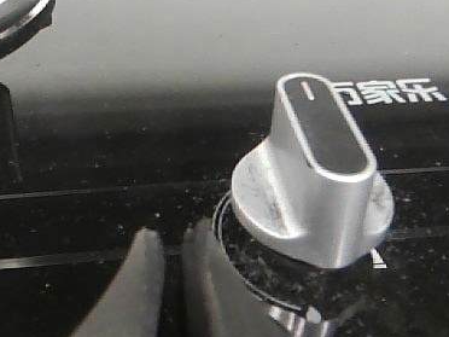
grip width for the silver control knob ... 4.0 centimetres.
